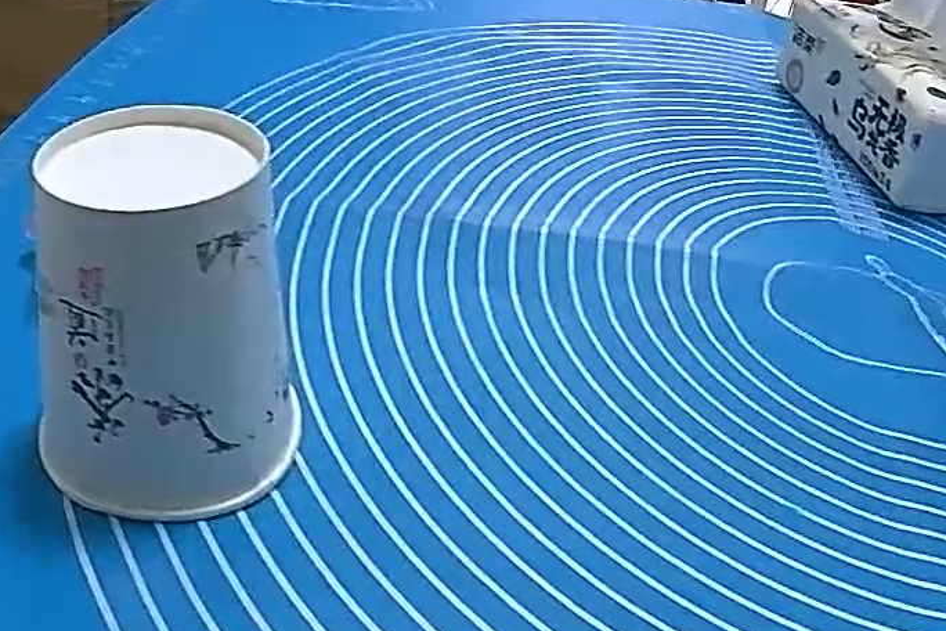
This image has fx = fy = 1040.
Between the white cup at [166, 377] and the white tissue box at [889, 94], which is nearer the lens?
the white cup
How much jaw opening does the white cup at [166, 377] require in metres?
0.052 m
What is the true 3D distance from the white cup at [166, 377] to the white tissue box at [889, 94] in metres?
0.325 m
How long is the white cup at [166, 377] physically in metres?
0.093 m
